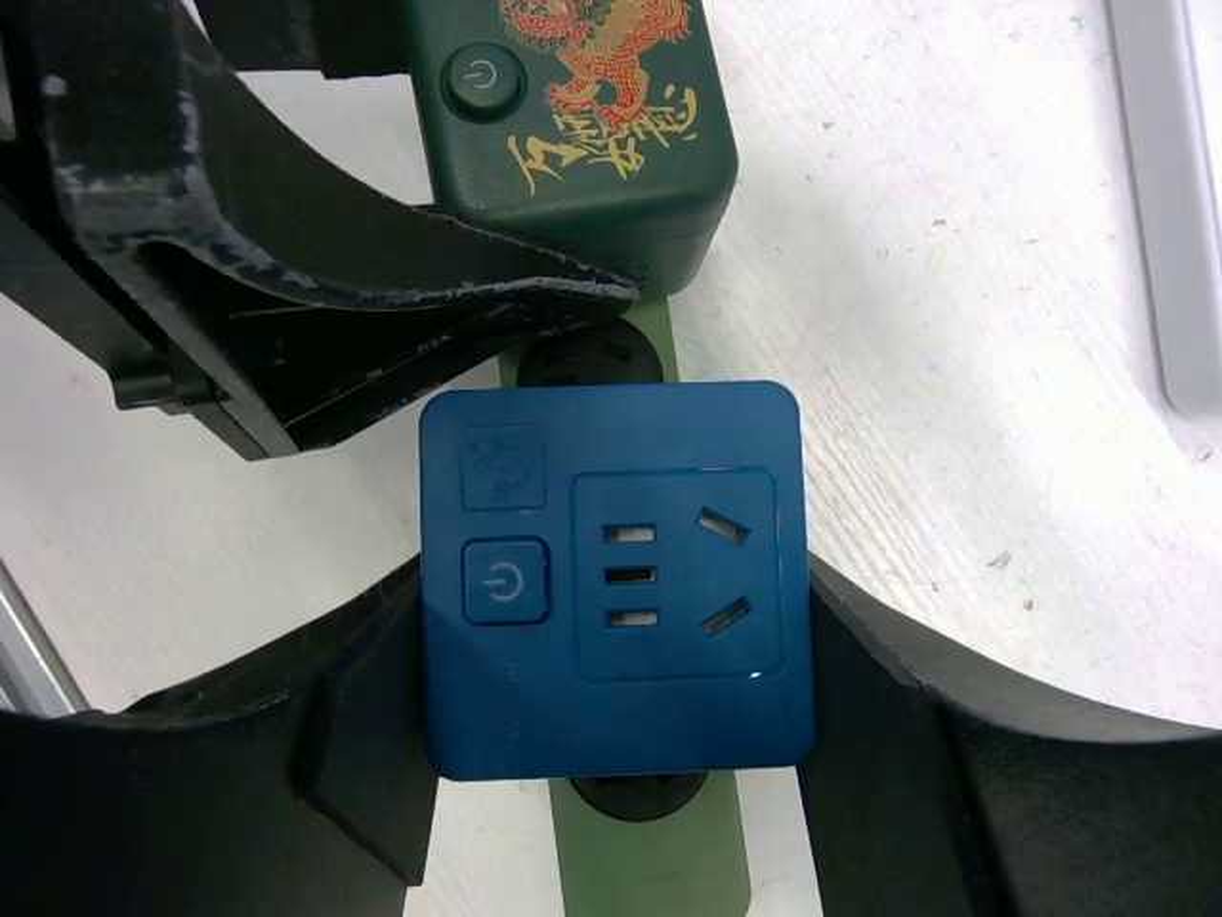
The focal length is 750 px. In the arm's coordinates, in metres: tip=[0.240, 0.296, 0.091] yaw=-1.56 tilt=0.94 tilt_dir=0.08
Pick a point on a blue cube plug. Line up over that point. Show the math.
Blue cube plug: at (613, 553)
Going straight down, the gripper lands at: (619, 560)
Error right in the image ~ 0.003 m
Error up in the image ~ 0.003 m
Image right, in the arm's axes = (cos(yaw), sin(yaw)) = (cos(-1.56), sin(-1.56)) = (0.011, -1.000)
Image up, in the arm's axes = (-sin(yaw), cos(yaw)) = (1.000, 0.011)
Move = error right * image right + error up * image up = 0.003 * (0.011, -1.000) + 0.003 * (1.000, 0.011) = (0.003, -0.003) m
Goal = tip + move = (0.240, 0.296) + (0.003, -0.003) = (0.243, 0.293) m
Distance to move = sqrt(0.003**2 + (-0.003)**2) = 0.004 m
Lined up before moving (within 0.02 m)? 0.004 < 0.02, so yes
